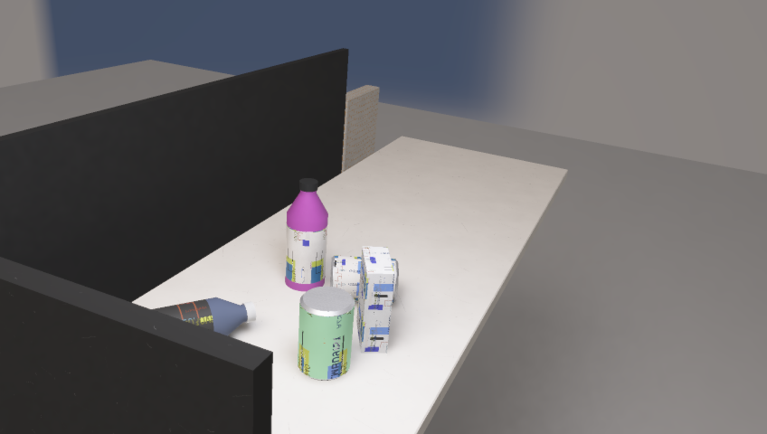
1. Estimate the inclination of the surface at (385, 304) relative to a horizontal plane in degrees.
90
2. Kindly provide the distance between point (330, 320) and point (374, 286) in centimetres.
9.2
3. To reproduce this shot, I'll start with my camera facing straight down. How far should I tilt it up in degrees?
67
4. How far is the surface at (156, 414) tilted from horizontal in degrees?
90
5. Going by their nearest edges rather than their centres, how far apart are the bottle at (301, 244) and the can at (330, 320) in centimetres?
16.9
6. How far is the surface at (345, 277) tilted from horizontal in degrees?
58
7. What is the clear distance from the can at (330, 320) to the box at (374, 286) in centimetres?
2.5
